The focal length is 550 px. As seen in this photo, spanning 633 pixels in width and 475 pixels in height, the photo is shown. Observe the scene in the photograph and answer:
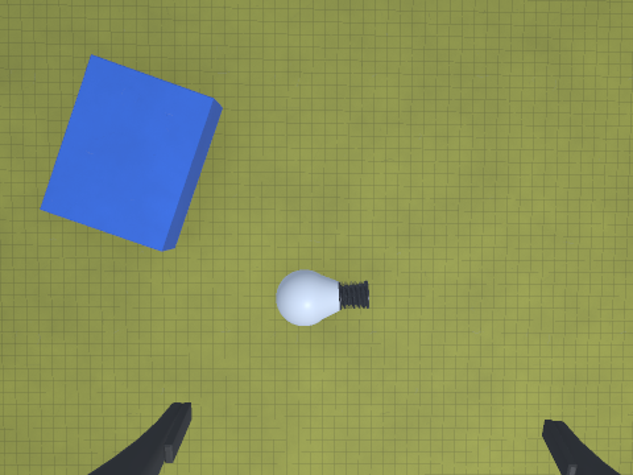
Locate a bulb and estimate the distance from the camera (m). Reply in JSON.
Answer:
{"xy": [317, 297], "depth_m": 0.458}

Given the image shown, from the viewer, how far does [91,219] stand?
18.07 inches

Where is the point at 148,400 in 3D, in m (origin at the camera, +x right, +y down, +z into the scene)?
(-0.155, 0.150, 0.510)

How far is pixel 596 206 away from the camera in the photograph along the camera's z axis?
49.9 centimetres

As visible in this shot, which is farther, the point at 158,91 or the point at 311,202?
the point at 311,202

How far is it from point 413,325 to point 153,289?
24.1 cm

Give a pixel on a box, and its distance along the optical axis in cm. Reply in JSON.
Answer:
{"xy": [131, 155], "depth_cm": 45.6}

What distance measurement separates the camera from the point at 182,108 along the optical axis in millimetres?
454

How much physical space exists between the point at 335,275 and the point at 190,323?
0.461 feet

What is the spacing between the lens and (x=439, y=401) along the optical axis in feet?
1.67

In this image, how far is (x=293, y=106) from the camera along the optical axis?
497 mm

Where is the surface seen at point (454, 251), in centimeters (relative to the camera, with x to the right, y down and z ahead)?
(12.7, 1.3, 50.2)

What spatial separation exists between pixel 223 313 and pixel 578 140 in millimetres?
363

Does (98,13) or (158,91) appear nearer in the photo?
(158,91)

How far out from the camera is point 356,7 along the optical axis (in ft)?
1.61

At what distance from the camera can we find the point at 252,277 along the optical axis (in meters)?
0.50

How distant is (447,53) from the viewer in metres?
0.49

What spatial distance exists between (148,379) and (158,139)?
0.22 m
